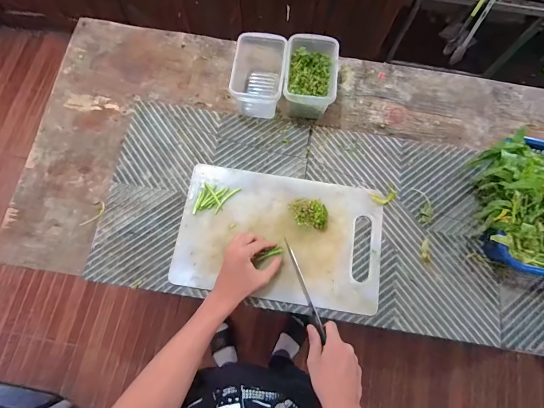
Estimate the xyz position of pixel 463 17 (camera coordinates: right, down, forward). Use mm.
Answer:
(744, -723, 1250)

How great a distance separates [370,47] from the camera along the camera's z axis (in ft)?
4.73

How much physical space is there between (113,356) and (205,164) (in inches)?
45.91

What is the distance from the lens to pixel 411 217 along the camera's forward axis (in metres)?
0.66

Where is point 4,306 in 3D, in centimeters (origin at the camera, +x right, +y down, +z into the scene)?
(-120.9, 46.2, 142.7)

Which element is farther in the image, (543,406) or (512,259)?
(543,406)

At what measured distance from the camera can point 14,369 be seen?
54.43 inches

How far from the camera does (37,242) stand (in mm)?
632

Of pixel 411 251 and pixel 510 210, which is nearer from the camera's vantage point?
pixel 510 210

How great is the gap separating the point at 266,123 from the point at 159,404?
54.6 centimetres

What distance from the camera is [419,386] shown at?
1442 millimetres

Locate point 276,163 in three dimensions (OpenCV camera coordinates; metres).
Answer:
(0.009, -0.087, 0.686)

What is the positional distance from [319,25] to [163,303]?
1411 mm

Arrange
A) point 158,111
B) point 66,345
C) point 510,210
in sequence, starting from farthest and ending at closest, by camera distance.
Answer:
point 66,345
point 158,111
point 510,210

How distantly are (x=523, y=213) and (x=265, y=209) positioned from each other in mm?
459

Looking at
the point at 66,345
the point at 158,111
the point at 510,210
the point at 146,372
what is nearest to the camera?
the point at 146,372

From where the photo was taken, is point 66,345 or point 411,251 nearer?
point 411,251

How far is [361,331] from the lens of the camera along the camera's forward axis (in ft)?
5.06

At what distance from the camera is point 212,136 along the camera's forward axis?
27.47 inches

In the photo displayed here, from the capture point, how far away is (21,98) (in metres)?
1.75

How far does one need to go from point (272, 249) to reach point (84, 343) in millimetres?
1243

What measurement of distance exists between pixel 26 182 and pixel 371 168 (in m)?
0.73

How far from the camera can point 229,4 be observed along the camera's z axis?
1.42m
